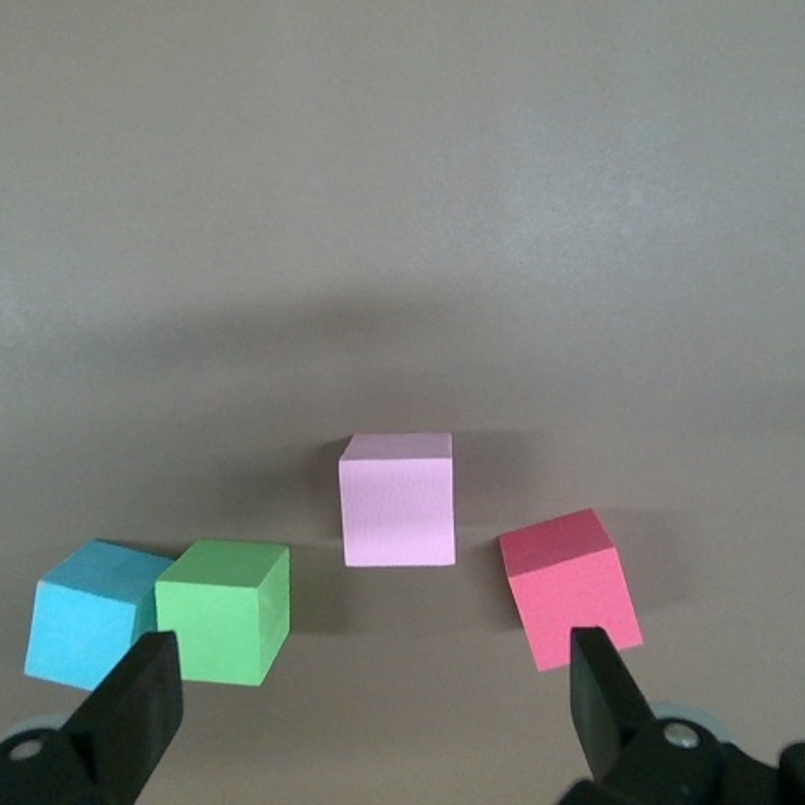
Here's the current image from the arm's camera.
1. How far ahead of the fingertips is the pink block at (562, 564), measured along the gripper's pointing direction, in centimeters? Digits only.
18.5
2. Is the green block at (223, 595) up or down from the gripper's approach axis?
down
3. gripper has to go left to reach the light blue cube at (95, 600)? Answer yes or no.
yes
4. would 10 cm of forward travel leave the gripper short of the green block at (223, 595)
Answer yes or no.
yes
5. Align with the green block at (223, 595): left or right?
left
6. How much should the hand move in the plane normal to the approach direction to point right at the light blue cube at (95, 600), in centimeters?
left 17.1; down 7.9
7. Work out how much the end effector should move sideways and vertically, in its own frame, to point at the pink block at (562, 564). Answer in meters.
right 0.089; down 0.052
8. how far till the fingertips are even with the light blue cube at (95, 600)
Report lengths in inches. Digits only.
7.9
